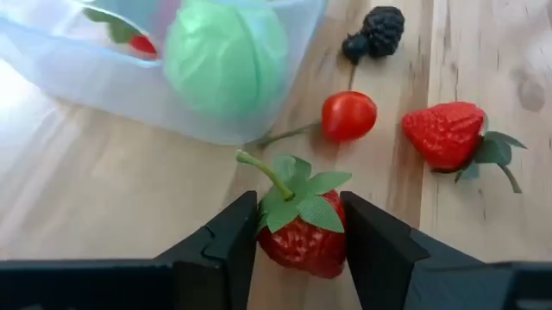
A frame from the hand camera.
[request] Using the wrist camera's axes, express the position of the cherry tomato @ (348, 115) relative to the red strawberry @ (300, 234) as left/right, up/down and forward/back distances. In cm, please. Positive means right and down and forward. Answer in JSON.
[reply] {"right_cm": 2.4, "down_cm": -4.2, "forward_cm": 3.5}
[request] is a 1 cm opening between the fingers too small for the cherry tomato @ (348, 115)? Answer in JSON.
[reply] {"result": true}
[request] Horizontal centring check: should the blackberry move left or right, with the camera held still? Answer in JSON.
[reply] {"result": "left"}
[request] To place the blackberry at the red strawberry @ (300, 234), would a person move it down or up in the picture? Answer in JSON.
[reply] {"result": "down"}
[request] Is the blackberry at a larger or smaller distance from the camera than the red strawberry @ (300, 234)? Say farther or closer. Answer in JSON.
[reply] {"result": "farther"}
